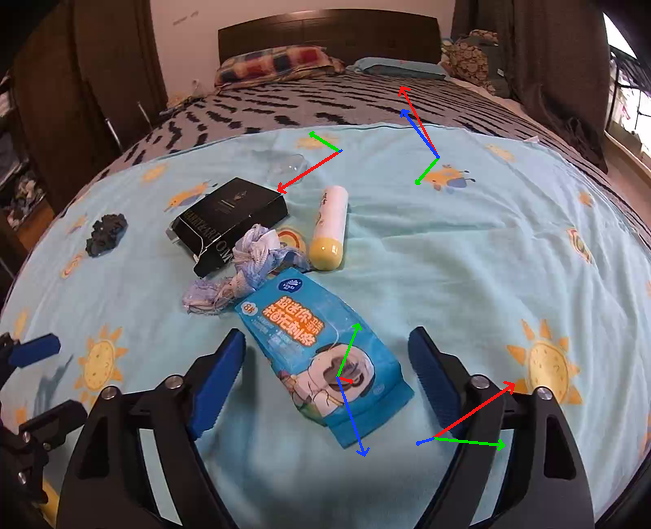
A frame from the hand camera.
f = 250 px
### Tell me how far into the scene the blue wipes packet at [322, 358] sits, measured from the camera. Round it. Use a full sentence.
The depth of the blue wipes packet at [322, 358] is 10 centimetres.

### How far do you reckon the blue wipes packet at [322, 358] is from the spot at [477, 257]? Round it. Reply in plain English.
Straight-line distance, the blue wipes packet at [322, 358] to the spot at [477, 257]: 12 centimetres.

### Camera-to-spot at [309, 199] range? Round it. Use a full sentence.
The camera is separated from the spot at [309, 199] by 20 centimetres.

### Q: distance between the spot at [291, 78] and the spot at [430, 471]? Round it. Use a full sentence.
A straight line from the spot at [291, 78] to the spot at [430, 471] would be 141 centimetres long.

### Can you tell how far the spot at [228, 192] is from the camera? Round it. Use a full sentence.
Along the camera's viewing axis, the spot at [228, 192] is 20 centimetres out.

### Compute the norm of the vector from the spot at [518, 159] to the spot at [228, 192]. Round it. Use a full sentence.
The distance of the spot at [518, 159] from the spot at [228, 192] is about 40 centimetres.

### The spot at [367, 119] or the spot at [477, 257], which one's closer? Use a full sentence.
From the camera's viewpoint, the closer of the spot at [477, 257] and the spot at [367, 119] is the spot at [477, 257].

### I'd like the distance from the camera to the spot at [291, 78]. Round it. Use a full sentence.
In this image, the depth of the spot at [291, 78] is roughly 99 centimetres.

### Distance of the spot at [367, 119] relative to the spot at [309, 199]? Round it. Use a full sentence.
The estimated distance from the spot at [367, 119] to the spot at [309, 199] is 28 centimetres.

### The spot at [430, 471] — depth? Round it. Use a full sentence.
The distance from the camera to the spot at [430, 471] is 7 centimetres.

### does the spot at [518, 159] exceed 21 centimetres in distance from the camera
yes

